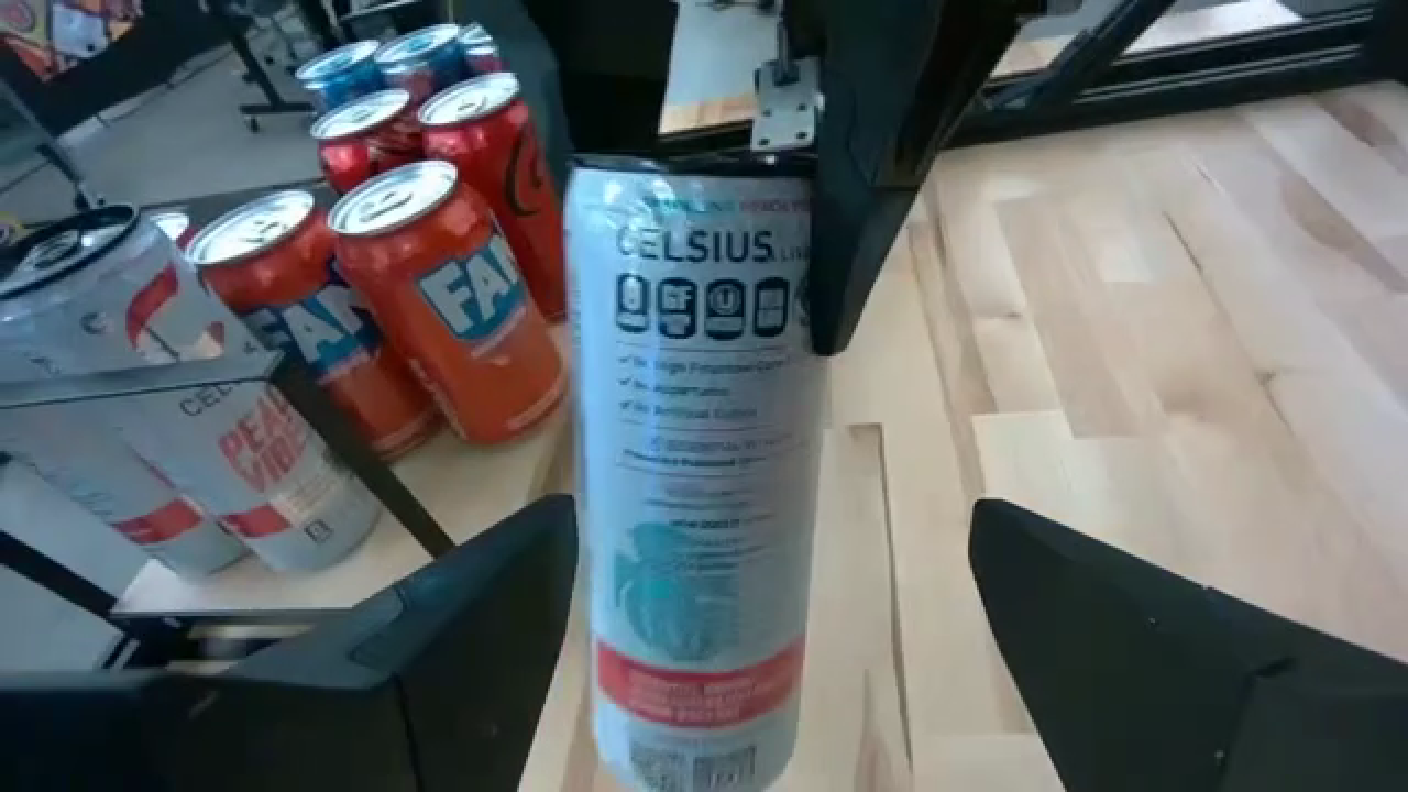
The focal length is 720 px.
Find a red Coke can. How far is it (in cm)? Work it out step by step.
Position in the image: (368, 130)
Edge pixels: (320, 160), (414, 117)
Size in the image = √((414 − 320)² + (160 − 117)²) = 103 px
Real size ≈ 5.3 cm
Distance from the camera = focal length × real size ÷ size in the image = 720 × 5.3 ÷ 103 = 37.0 cm
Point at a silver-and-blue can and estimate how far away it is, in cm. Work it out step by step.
Position in the image: (339, 75)
Edge pixels: (308, 90), (372, 62)
Size in the image = √((372 − 308)² + (90 − 62)²) = 70 px
Real size ≈ 4.1 cm
Distance from the camera = focal length × real size ÷ size in the image = 720 × 4.1 ÷ 70 = 42.2 cm
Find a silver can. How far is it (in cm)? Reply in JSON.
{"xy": [111, 309], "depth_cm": 22.5}
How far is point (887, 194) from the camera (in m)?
0.13
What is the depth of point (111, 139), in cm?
430.5
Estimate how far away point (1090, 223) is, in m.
0.44
